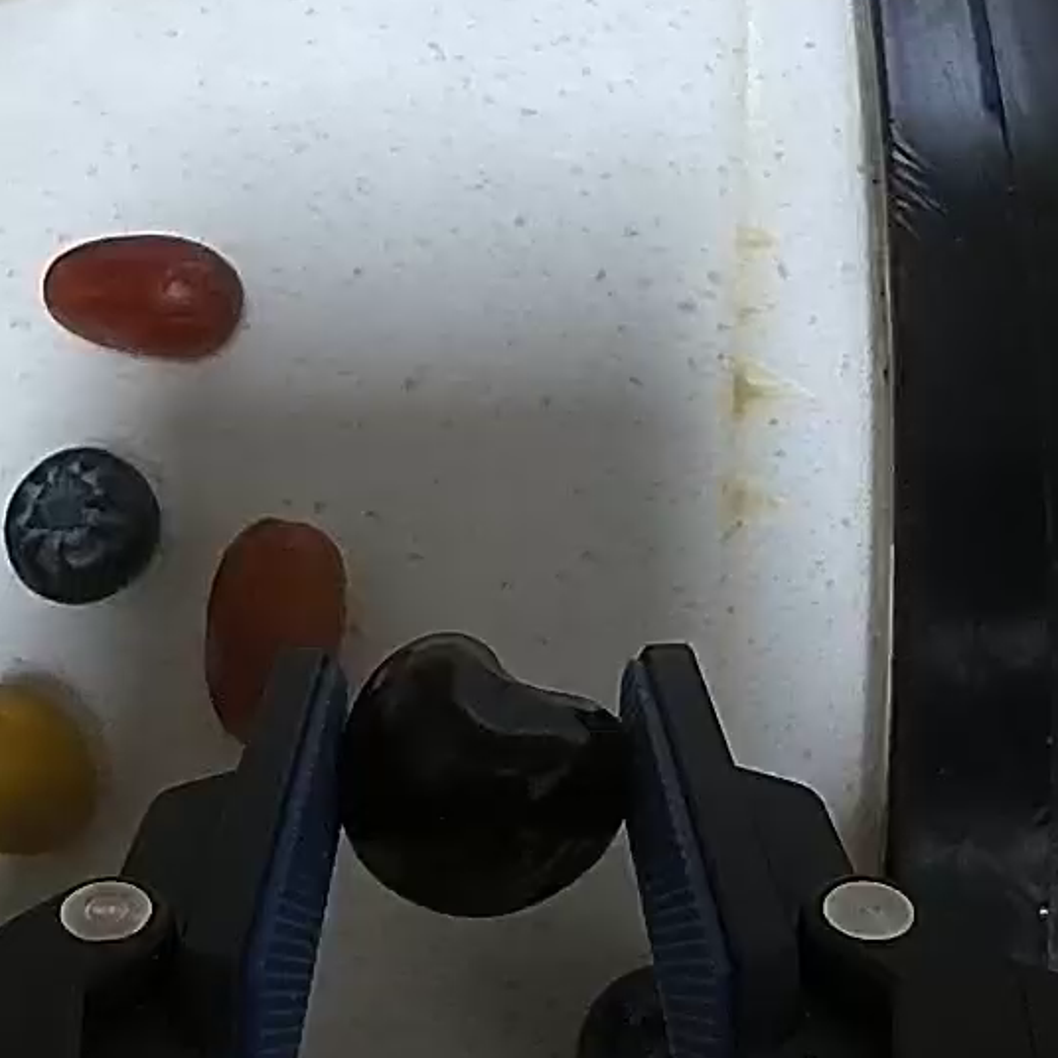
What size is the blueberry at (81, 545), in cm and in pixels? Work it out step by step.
True size ≈ 2.2 cm
Endpoints: (81, 447), (81, 603)
Apparent size = 603 - 447 = 156 px
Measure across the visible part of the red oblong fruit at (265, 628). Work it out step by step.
True size ≈ 1.8 cm
Endpoints: (206, 628), (344, 628)
Apparent size = 344 - 206 = 138 px
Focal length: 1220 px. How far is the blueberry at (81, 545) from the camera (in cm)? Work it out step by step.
Distance from the camera = focal length × true size / apparent size = 1220 × 2.2 / 156 = 17.2 cm
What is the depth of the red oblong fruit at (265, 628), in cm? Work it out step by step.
Distance from the camera = focal length × true size / apparent size = 1220 × 1.8 / 138 = 15.9 cm
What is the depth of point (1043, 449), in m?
0.149
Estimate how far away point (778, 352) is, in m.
0.168
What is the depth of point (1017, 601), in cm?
13.9
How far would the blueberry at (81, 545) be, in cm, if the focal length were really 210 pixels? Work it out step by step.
Distance from the camera = focal length × true size / apparent size = 210 × 2.2 / 156 = 3.0 cm
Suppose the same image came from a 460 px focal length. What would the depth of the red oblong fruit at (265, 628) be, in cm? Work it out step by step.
Distance from the camera = focal length × true size / apparent size = 460 × 1.8 / 138 = 6.0 cm
